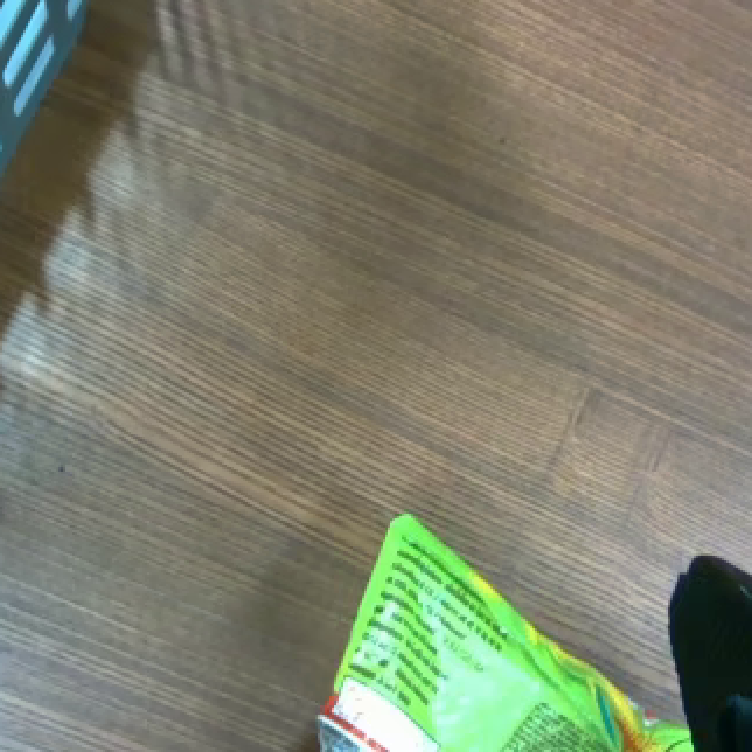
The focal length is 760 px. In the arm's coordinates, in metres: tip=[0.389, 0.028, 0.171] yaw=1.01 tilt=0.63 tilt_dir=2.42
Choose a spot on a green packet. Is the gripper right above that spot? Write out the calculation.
Green packet: pixel (454, 680)
Spot straight below the gripper: (235, 506)
Offset right in the picture ≈ 0.072 m
Offset up in the picture ≈ -0.055 m
Picture right, in the arm's axes = (cos(yaw), sin(yaw)) = (cos(1.01), sin(1.01)) = (0.532, 0.847)
Picture up, in the arm's axes = (-sin(yaw), cos(yaw)) = (-0.847, 0.532)
Move = offset right · picture right + offset up · picture up = 0.072 · (0.532, 0.847) + (-0.055) · (-0.847, 0.532) = (0.085, 0.032) m
New position = tip + move = (0.389, 0.028) + (0.085, 0.032) = (0.474, 0.060) m
Length of the move = √(0.085² + 0.032²) = 0.091 m
Lined up (within 0.02 m)? 0.091 ≥ 0.02, so no
